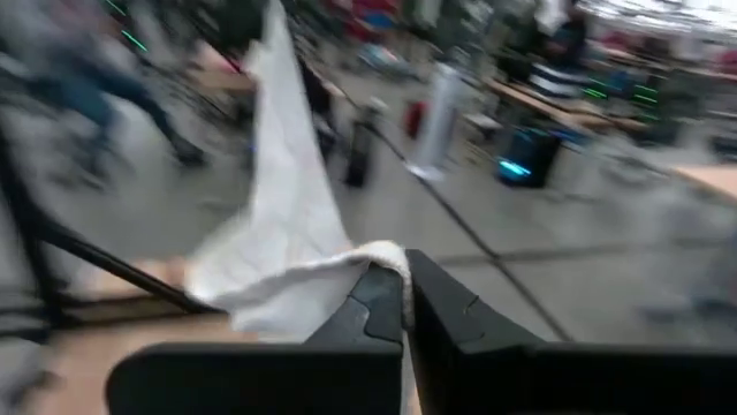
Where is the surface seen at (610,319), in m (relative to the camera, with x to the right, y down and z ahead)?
(1.370, 0.626, 2.076)

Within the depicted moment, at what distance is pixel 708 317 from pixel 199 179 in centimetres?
339.2

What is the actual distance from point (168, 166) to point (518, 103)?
2973 mm

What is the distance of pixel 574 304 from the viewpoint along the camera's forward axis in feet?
7.01

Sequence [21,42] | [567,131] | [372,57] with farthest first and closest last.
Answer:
[372,57] → [567,131] → [21,42]

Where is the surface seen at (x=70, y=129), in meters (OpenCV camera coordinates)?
(-1.740, -0.461, 2.178)

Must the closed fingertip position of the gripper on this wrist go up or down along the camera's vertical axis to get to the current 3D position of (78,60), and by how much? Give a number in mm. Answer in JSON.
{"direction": "up", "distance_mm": 835}

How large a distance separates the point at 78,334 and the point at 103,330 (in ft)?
0.12

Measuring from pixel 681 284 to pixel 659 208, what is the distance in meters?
1.23

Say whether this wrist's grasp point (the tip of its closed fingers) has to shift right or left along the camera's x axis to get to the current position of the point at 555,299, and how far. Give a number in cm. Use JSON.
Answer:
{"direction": "right", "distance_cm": 108.9}

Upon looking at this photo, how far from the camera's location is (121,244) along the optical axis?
2.01 meters

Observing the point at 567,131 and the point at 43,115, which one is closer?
the point at 43,115

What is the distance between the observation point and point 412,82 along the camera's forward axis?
5.09 meters

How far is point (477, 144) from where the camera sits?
4.15 m

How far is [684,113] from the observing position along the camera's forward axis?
3.44 metres

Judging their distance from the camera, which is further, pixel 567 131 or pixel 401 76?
pixel 401 76

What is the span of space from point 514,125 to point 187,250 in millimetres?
2934

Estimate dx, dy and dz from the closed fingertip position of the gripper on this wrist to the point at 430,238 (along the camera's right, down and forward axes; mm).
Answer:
(415, 182, 2395)

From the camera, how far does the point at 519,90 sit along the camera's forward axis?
3408 millimetres

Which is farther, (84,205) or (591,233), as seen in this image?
(591,233)

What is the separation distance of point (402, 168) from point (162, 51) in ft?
6.60

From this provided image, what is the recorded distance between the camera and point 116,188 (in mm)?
2428

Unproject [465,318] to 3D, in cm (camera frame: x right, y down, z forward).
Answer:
(1.8, 2.0, 6.6)

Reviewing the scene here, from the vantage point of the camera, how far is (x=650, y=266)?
2.60m

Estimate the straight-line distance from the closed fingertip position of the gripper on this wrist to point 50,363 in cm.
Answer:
77.4

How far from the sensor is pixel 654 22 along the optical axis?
351.5cm

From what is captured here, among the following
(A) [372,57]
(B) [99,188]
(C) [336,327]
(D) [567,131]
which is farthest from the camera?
(A) [372,57]
